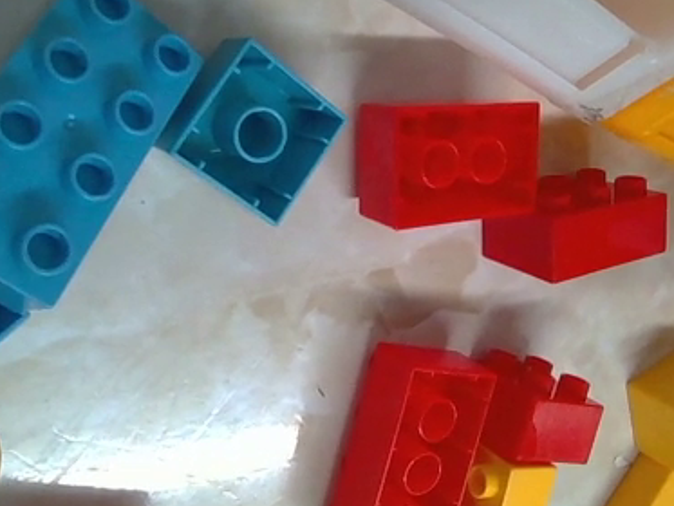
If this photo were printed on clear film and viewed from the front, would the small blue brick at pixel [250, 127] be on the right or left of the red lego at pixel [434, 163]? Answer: left
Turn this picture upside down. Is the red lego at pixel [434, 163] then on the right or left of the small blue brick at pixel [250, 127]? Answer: left
